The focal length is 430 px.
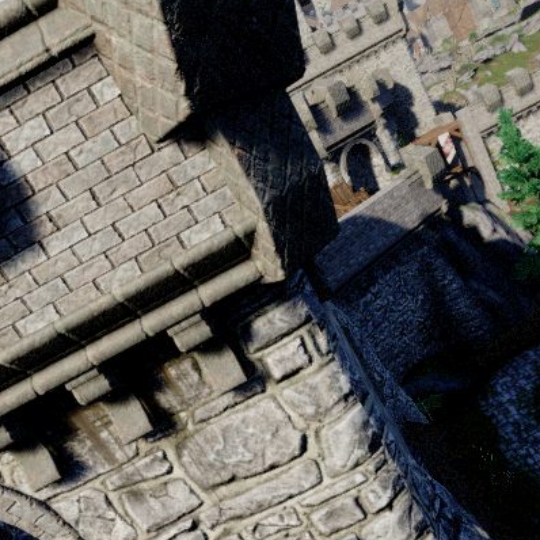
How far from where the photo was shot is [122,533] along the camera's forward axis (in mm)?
4625

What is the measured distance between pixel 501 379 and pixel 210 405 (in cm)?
2125

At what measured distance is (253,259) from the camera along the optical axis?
359cm

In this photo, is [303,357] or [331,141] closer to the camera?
[303,357]

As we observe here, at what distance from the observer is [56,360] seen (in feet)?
12.4

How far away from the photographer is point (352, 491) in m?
4.56

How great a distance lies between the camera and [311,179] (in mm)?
3626

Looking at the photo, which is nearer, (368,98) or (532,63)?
(368,98)

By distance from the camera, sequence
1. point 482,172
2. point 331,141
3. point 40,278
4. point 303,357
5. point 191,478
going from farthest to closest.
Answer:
point 482,172
point 331,141
point 191,478
point 303,357
point 40,278

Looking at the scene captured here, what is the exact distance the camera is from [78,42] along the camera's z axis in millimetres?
3013

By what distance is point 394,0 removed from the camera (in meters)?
41.3

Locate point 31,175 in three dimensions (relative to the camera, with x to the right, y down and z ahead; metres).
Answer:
(-1.74, -0.70, 3.29)

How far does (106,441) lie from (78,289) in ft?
5.74

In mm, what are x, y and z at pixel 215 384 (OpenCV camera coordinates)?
(-496, 1053, 4054)

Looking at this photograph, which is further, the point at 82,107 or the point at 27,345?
the point at 27,345

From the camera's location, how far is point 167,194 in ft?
10.9

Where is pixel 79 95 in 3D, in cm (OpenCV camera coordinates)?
(-135, -125, 316)

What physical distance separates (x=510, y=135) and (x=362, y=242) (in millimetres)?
9095

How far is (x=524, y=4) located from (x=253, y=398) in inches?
3521

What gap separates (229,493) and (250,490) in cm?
21

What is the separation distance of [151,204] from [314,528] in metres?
3.77

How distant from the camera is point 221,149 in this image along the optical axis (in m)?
3.16

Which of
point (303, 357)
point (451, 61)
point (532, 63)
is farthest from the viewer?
point (451, 61)
